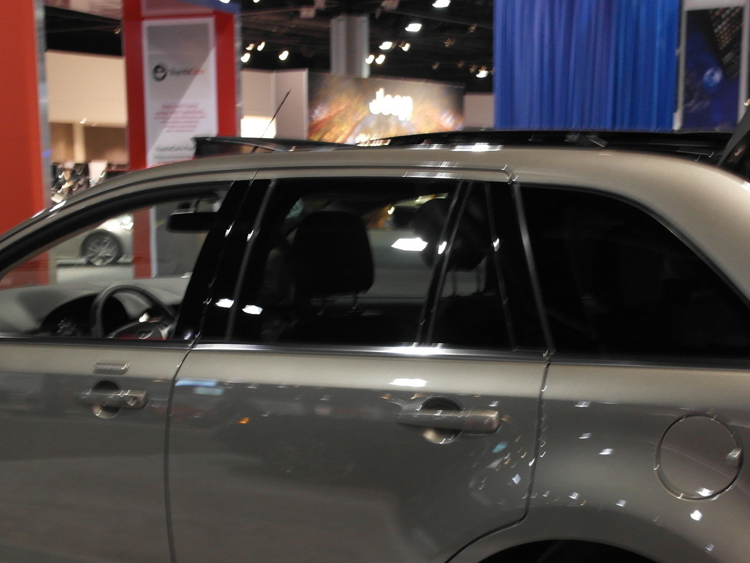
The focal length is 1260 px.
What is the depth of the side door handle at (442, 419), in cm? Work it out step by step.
Endpoints: (396, 419), (500, 422)
Physical size ≈ 22.4 cm
Apparent size = √((500 − 396)² + (422 − 419)²) = 104 px
Distance = focal length × physical size ÷ apparent size = 1260 × 22.4 ÷ 104 = 271.4 cm
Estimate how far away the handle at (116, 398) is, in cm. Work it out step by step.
Endpoints: (78, 397), (146, 399)
Physical size ≈ 17.9 cm
Apparent size = √((146 − 78)² + (399 − 397)²) = 68 px
Distance = focal length × physical size ÷ apparent size = 1260 × 17.9 ÷ 68 = 331.7 cm
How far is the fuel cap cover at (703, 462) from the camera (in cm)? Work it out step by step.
Endpoints: (656, 456), (741, 456)
Physical size ≈ 16.4 cm
Apparent size = 741 − 656 = 85 px
Distance = focal length × physical size ÷ apparent size = 1260 × 16.4 ÷ 85 = 243.1 cm
